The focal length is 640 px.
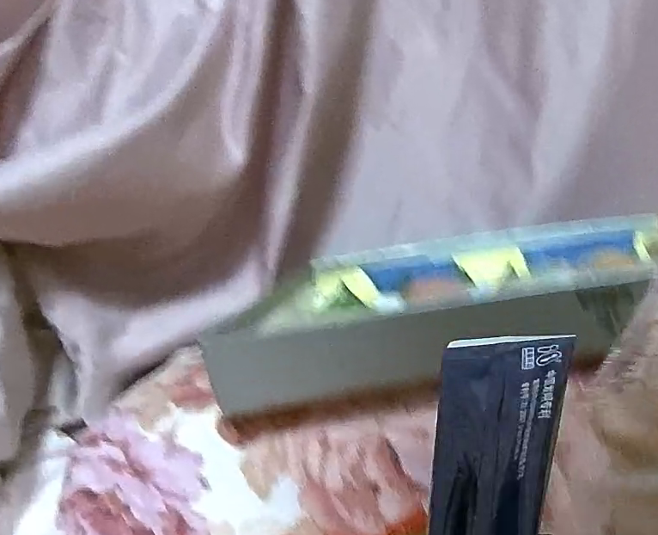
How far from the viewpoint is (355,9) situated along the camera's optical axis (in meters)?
0.62

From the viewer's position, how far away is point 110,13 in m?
0.55

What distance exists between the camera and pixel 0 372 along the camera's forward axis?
386mm

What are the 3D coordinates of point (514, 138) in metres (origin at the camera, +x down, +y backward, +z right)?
(-0.128, -0.593, 0.171)

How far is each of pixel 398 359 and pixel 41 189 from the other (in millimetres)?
266

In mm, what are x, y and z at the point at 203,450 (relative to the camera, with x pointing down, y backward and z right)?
(93, -327, -69)

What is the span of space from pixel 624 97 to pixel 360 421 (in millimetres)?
445

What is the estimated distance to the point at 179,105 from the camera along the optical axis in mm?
465

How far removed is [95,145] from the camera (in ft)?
1.37

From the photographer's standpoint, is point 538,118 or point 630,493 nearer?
point 630,493

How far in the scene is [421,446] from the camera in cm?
29.4

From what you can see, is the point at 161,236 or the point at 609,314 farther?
the point at 161,236

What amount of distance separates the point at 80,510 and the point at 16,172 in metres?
0.22

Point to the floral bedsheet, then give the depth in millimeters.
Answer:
(143, 486), 324 millimeters

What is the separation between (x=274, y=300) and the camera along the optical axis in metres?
0.44

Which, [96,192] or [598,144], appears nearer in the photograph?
[96,192]

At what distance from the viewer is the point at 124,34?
0.55 m

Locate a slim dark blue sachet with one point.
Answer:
(491, 495)

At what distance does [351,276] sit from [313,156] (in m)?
0.13
